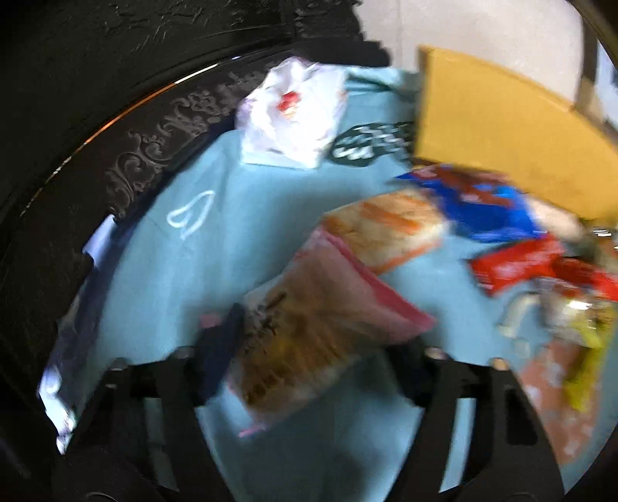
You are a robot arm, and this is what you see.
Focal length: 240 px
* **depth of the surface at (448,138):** 165 millimetres
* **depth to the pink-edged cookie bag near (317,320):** 97 millimetres
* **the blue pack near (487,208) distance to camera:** 113 millimetres
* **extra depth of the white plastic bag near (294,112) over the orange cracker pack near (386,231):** 77 millimetres
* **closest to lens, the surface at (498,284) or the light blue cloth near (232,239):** The surface at (498,284)
